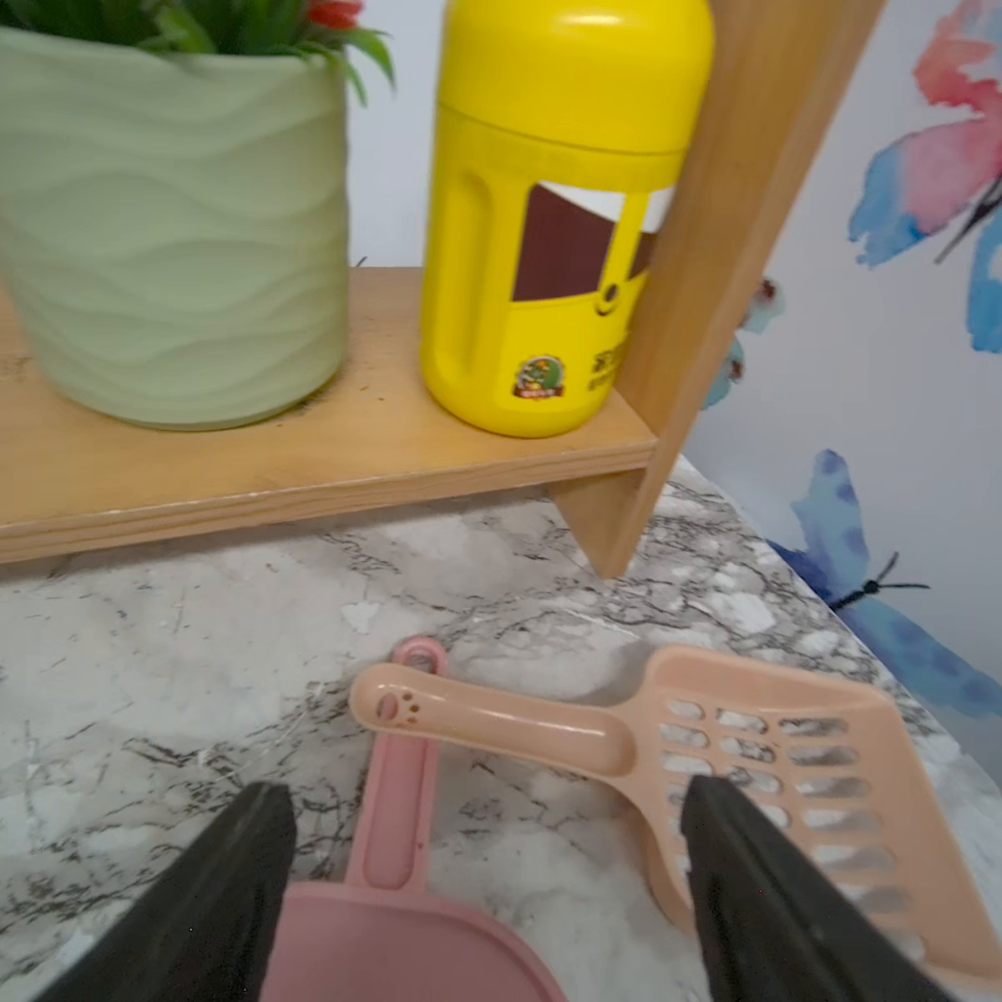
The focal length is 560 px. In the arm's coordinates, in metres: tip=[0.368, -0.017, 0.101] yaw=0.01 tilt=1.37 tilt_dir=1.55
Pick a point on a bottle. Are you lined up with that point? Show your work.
Bottle: pixel (570, 81)
Going straight down, the gripper lands at: (432, 970)
Error right in the picture ≈ 0.011 m
Error up in the picture ≈ 0.121 m
Picture right, in the arm's axes = (cos(yaw), sin(yaw)) = (cos(0.01), sin(0.01)) = (1.000, 0.010)
Picture up, in the arm's axes = (-sin(yaw), cos(yaw)) = (-0.010, 1.000)
Move = error right · picture right + error up · picture up = 0.011 · (1.000, 0.010) + 0.121 · (-0.010, 1.000) = (0.010, 0.121) m
Goal = tip + move = (0.368, -0.017) + (0.010, 0.121) = (0.378, 0.104) m
Length of the move = √(0.010² + 0.121²) = 0.121 m
Lined up (within 0.02 m)? 0.121 ≥ 0.02, so no
